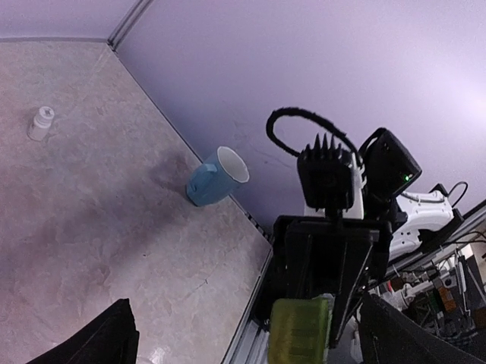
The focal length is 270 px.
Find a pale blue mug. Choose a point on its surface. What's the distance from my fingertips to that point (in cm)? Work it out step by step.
Where the fingertips would meet: at (247, 315), depth: about 9.4 cm
Pale blue mug: at (223, 172), depth: about 46.1 cm
Ahead = object depth - fingertip depth = 46.1 - 9.4 = 36.7 cm
Right of the fingertips: about -3.6 cm
Down from the fingertips: about -6.8 cm
Distance = sqrt(ahead^2 + right^2 + down^2) = sqrt(36.7^2 + (-3.6)^2 + (-6.8)^2) = 37.5 cm
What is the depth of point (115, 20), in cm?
58.7
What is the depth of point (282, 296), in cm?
51.4
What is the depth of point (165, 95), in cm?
69.0
